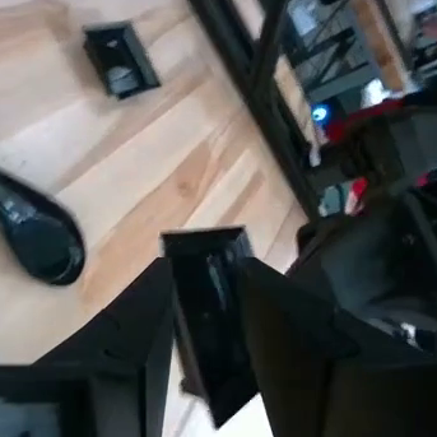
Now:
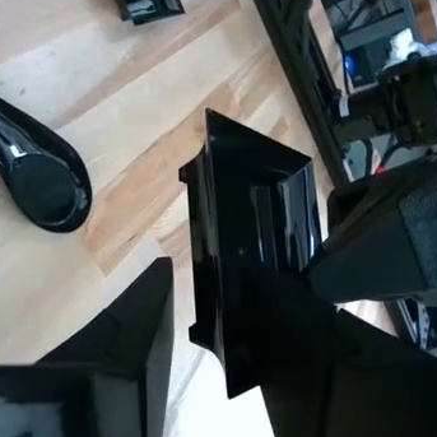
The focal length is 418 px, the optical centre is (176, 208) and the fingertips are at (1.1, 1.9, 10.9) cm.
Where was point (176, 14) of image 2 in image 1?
[154, 87]
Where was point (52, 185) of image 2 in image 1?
[50, 244]
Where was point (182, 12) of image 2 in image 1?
[160, 85]
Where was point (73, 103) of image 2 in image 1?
[67, 170]
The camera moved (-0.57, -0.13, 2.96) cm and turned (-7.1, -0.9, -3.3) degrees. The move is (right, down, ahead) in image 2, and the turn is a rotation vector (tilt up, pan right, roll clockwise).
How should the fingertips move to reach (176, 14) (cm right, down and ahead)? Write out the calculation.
Same point in image 1: (154, 87)
Lens distortion: small, but the shift is too small to rely on once the turn is undone
Depth by eye ≈ 31.3 cm
Right of the camera = (x - centre x) · depth / focal length = (176 - 176) · 31.3 / 418 = 0.0 cm
Down from the camera = (y - centre y) · depth / focal length = (14 - 208) · 31.3 / 418 = -14.5 cm
From the fingertips = (right, down, depth) - fingertips = (0.0, -14.5, 31.3) - (1.1, 1.9, 10.9) = (-1.1, -16.4, 20.4) cm
Would the fingertips close on that exact spot? no
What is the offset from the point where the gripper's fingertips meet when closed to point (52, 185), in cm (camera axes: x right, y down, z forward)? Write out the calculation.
Same point in image 1: (50, 244)
Lens distortion: small
Without the rotation = (50, 244) rotated by (7.1, 0.9, 3.3) degrees = (57, 185)
Disparity in x = 57 - 52 = 5 px, too small to triangulate
Depth by eye ≈ 22.4 cm
Right of the camera = (x - centre x) · depth / focal length = (52 - 176) · 22.4 / 418 = -6.6 cm
Down from the camera = (y - centre y) · depth / focal length = (185 - 208) · 22.4 / 418 = -1.2 cm
From the fingertips = (right, down, depth) - fingertips = (-6.6, -1.2, 22.4) - (1.1, 1.9, 10.9) = (-7.7, -3.1, 11.5) cm
Would the fingertips close on that exact spot? no
